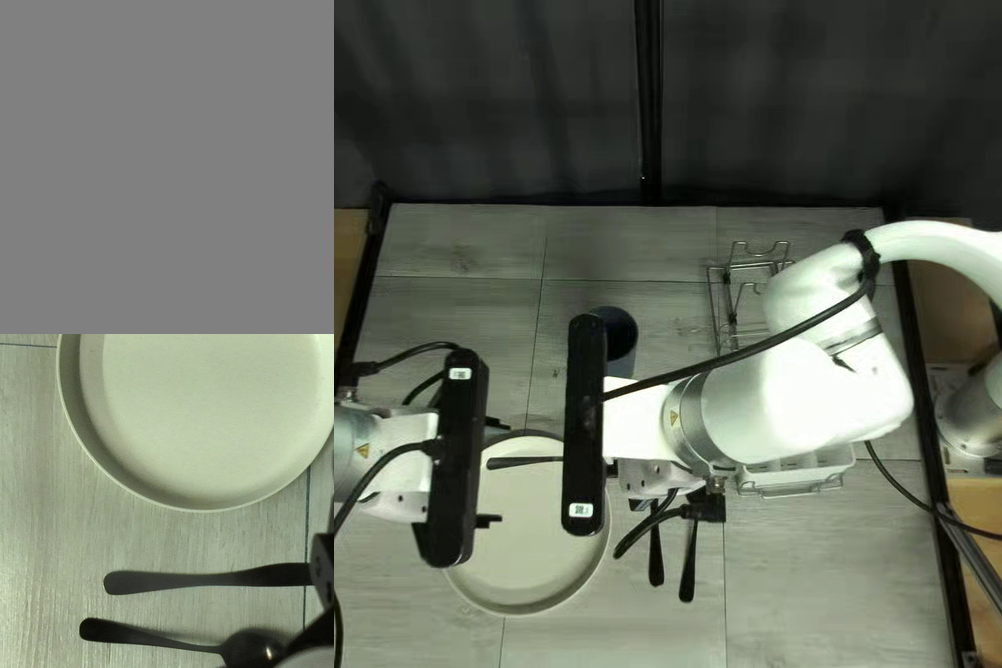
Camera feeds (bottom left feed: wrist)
Q: Give me the range from the camera to the knife at (206, 580).
A: 45.7 centimetres
Q: Camera-to-spot at (218, 564) range?
A: 45.9 centimetres
Q: From the camera's point of view, is the spot at (279, 574) more than 80 centimetres away?
A: no
Q: Check whether the spot at (287, 509) lies at a greater depth than the spot at (316, 631).
A: yes
Q: Estimate the distance from the camera to the spot at (203, 421).
A: 46.2 centimetres
Q: Tell me the distance from the viewpoint to the spot at (290, 343).
A: 46.7 centimetres
